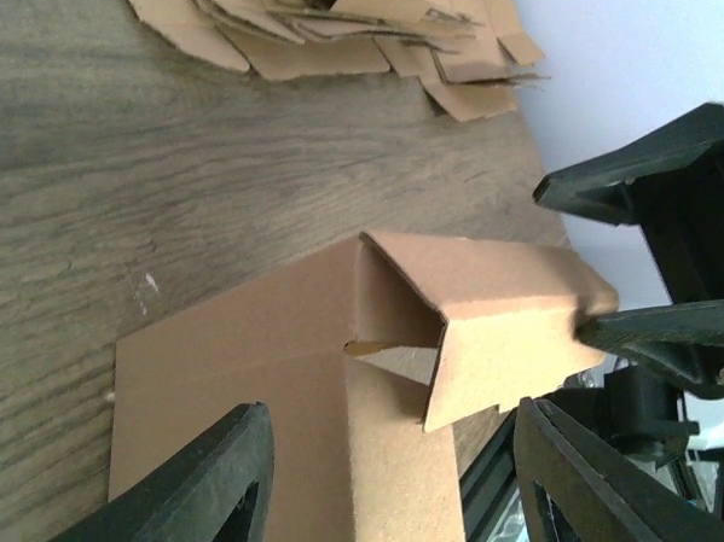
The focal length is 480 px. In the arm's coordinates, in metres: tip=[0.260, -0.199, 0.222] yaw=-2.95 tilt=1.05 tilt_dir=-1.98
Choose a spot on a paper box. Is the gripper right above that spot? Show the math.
Paper box: pixel (366, 466)
Spot straight below the gripper: (96, 433)
Gap right in the image ≈ 0.015 m
Gap up in the image ≈ -0.009 m
Image right, in the arm's axes = (cos(yaw), sin(yaw)) = (cos(-2.95), sin(-2.95)) = (-0.982, -0.190)
Image up, in the arm's axes = (-sin(yaw), cos(yaw)) = (0.190, -0.982)
Move = gap right × image right + gap up × image up = 0.015 × (-0.982, -0.190) + (-0.009) × (0.190, -0.982) = (-0.016, 0.006) m
Target = tip + move = (0.260, -0.199) + (-0.016, 0.006) = (0.244, -0.193) m
Length of the move = √((-0.016)² + 0.006²) = 0.017 m
Lined up (within 0.02 m)? 0.017 < 0.02, so yes
